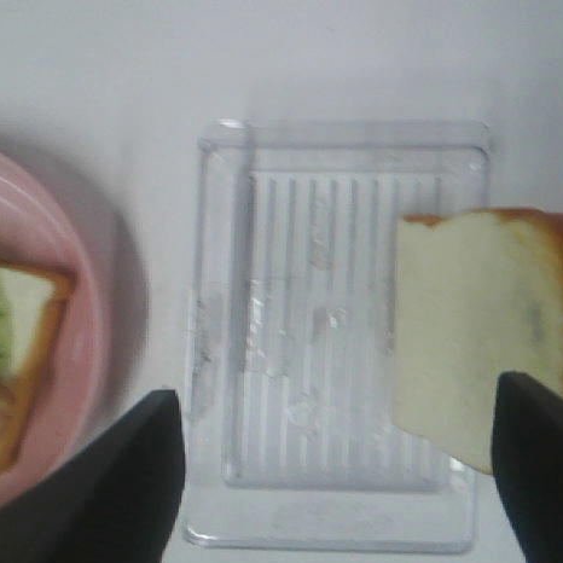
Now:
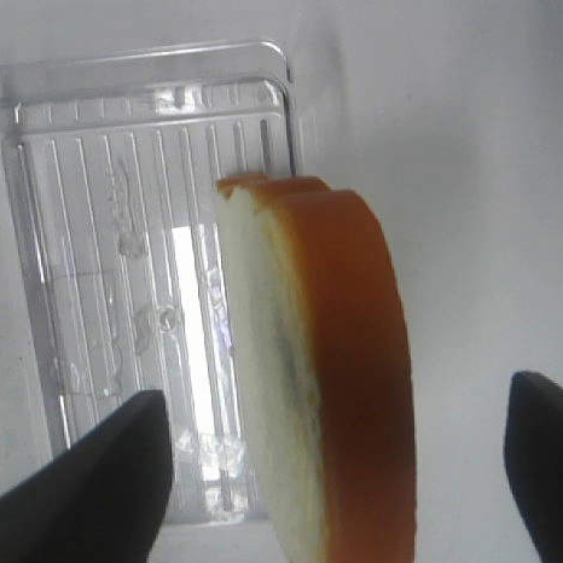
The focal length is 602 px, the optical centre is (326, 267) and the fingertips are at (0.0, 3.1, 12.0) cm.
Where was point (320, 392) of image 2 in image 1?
out of view
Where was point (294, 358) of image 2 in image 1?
[541, 310]
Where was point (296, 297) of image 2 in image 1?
[554, 270]
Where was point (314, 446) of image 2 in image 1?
[561, 360]
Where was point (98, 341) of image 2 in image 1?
[278, 331]
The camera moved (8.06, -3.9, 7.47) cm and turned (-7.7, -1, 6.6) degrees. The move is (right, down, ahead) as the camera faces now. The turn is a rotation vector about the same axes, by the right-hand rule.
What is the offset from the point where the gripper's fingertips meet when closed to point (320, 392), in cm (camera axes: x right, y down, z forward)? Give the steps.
In image 1: out of view, so can't triangulate
Depth by eye ≈ 11.1 cm
Right of the camera = (x − centre x) × depth ÷ focal length = (320 − 326) × 11.1 ÷ 602 = -0.1 cm
Down from the camera = (y − centre y) × depth ÷ focal length = (392 − 267) × 11.1 ÷ 602 = 2.3 cm
Offset = (right, down, depth) − fingertips = (-0.1, 2.3, 11.1) − (0.0, 3.1, 12.0) = (-0.1, -0.8, -0.9) cm
Would closing now pinch that exact spot? maybe
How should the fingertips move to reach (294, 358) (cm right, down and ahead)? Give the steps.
In image 1: (541, 310)
Lens distortion: small
With the camera's turn undone = (541, 310) rotated by (7.7, 1, -6.6) degrees = (552, 203)
Disparity in x = 552 − 294 = 258 px
Pixels from centre = 552 − 326 = 226 px
Depth = (focal length × move right − pixels from centre × move ahead) ÷ disparity = (602 × 8.06 − 226 × 7.47) ÷ 258 = (4852.12 − 1688.22) ÷ 258 = 3163.9 ÷ 258 = 12.3 cm
Right of the camera = (x − centre x) × depth ÷ focal length = (294 − 326) × 12.3 ÷ 602 = -0.7 cm
Down from the camera = (y − centre y) × depth ÷ focal length = (358 − 267) × 12.3 ÷ 602 = 1.9 cm
Offset = (right, down, depth) − fingertips = (-0.7, 1.9, 12.3) − (0.0, 3.1, 12.0) = (-0.7, -1.2, 0.3) cm
Would closing now pinch that exact spot? maybe
